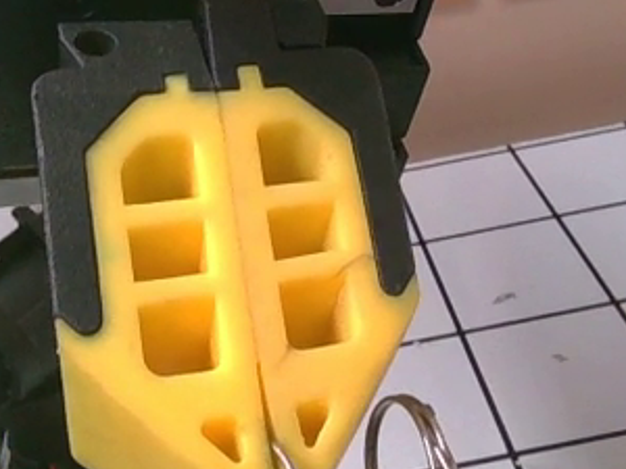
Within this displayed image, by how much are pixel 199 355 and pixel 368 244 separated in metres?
0.029

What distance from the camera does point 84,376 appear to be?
10.3 cm

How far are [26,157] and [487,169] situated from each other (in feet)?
1.845

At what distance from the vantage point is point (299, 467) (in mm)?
106

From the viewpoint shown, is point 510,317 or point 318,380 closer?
point 318,380

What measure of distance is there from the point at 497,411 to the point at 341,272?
38.1 cm

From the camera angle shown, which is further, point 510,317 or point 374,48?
point 510,317

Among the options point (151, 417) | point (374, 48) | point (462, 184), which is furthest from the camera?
point (462, 184)

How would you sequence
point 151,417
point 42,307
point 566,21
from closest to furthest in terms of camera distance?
point 151,417 < point 42,307 < point 566,21

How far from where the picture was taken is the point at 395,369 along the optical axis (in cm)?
51.0

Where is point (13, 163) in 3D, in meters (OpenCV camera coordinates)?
(-0.055, -0.013, 0.149)

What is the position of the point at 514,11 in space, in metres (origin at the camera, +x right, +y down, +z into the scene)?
(0.170, -0.188, 0.712)

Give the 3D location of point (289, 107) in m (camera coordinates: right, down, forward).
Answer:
(-0.004, -0.019, 0.124)

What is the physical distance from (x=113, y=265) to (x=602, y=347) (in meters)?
0.447

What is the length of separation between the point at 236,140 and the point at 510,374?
16.06 inches

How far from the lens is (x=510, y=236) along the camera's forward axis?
60.1 cm

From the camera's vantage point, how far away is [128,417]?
0.103m

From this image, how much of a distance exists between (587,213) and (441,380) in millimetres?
197

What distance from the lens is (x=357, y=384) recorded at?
11.2 centimetres

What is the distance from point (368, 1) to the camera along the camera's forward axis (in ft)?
0.520

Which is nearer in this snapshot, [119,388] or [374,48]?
[119,388]

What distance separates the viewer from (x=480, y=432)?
46.2cm

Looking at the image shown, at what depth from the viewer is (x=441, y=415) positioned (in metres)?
0.475
